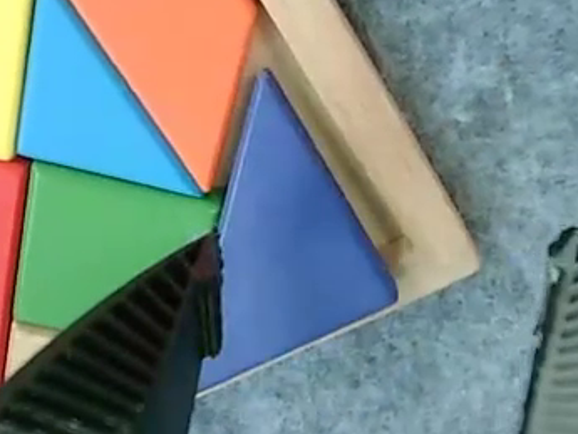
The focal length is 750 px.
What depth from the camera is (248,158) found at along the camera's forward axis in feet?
0.438

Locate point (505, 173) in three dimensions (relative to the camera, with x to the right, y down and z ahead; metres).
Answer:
(0.041, -0.008, 0.145)

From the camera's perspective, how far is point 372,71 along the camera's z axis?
0.416 feet

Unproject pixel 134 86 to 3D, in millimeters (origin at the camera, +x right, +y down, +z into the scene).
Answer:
(-26, -22, 127)

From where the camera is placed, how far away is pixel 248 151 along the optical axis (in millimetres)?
133

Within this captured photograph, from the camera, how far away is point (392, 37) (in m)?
0.132

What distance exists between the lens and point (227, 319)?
15.0 cm

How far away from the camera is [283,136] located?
0.132 metres

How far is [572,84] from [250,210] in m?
0.062

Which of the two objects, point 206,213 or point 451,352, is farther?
point 451,352

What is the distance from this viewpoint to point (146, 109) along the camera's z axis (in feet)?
0.423

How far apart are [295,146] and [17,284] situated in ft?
0.203

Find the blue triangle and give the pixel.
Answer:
(290, 237)

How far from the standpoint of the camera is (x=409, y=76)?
0.445 ft

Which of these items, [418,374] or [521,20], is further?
[418,374]

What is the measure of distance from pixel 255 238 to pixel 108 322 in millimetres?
42

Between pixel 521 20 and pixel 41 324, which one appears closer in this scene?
pixel 521 20
